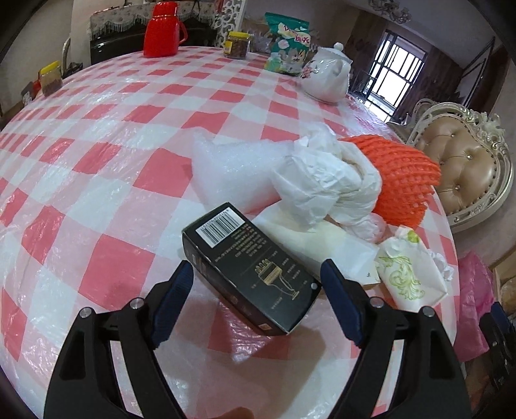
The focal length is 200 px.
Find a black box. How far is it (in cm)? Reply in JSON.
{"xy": [273, 291], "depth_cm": 10.2}
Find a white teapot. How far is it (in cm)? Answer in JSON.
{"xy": [325, 77], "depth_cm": 35.9}
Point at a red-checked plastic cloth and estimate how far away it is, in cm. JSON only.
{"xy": [99, 198], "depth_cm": 15.0}
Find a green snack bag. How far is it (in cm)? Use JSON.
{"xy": [289, 48], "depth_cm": 44.6}
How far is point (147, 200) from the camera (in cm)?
16.3
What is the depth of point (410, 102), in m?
3.03
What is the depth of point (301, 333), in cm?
12.5
